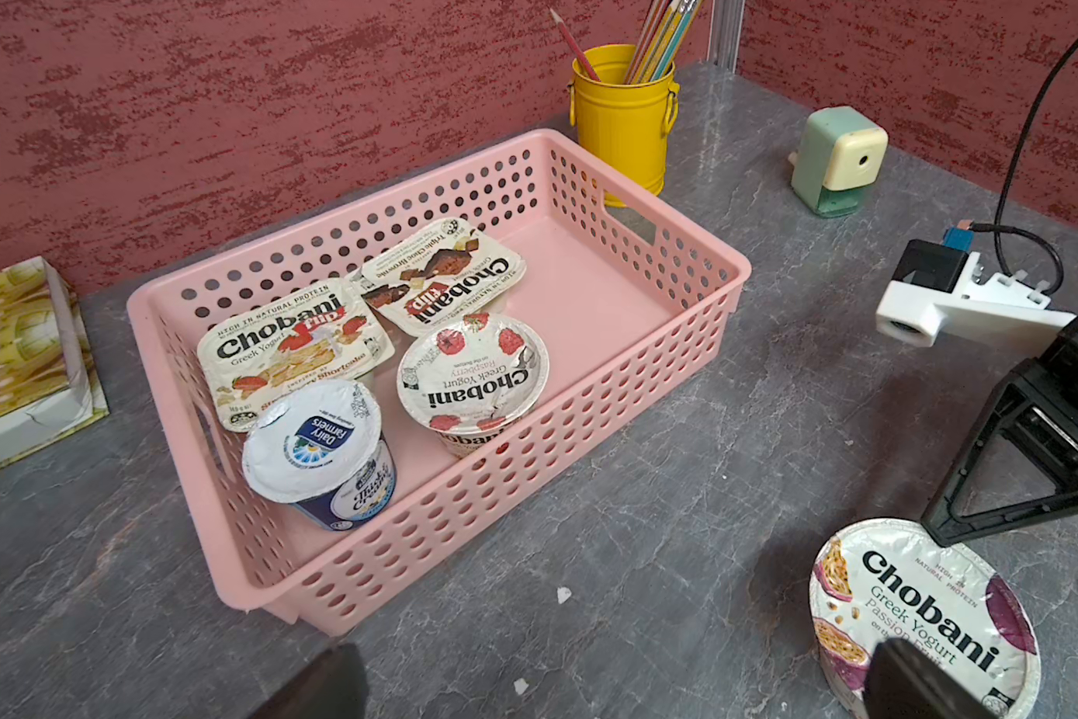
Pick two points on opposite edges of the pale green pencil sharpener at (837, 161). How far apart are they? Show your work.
True size ≈ 7.8 cm
Edges: (800, 144), (874, 179)
Size in pixels = √((874 - 800)² + (179 - 144)²) = 82 px
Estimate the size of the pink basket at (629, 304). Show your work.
True size ≈ 34.4 cm
Edges: (182, 483), (744, 258)
Size in pixels = √((744 - 182)² + (483 - 258)²) = 605 px
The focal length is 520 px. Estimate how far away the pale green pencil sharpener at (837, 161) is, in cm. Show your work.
Distance from the camera = focal length · true size / size in pixels = 520 · 7.8 / 82 = 49.5 cm
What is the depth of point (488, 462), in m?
0.28
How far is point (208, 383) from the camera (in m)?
0.34
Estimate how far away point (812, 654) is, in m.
0.29
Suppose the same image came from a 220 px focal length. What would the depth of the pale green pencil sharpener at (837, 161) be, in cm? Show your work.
Distance from the camera = focal length · true size / size in pixels = 220 · 7.8 / 82 = 20.9 cm
